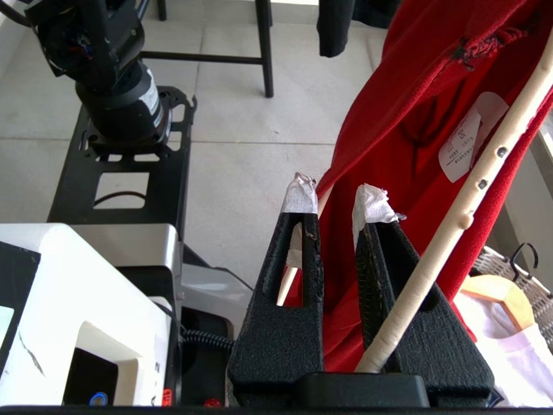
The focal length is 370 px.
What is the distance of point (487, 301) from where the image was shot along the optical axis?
0.551 metres

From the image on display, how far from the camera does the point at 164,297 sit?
0.422 metres

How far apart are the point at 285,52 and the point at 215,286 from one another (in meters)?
1.048

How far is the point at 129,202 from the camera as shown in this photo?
1.606ft

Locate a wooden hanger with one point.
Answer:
(500, 291)

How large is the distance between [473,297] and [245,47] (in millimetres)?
1209

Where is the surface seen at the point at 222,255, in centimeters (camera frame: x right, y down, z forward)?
(-13.6, 12.2, 96.1)

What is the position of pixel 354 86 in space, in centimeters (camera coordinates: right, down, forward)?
(27.9, -42.9, 130.5)

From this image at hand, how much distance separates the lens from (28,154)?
3.714 feet

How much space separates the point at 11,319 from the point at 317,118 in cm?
113.7

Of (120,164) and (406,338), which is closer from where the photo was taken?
(406,338)

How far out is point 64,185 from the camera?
18.77 inches

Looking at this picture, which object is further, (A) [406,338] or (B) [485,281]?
(B) [485,281]

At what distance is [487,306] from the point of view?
21.80 inches

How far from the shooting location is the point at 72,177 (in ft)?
1.584

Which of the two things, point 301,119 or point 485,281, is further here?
point 301,119

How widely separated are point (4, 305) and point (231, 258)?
2.609ft

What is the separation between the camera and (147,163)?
0.495 meters
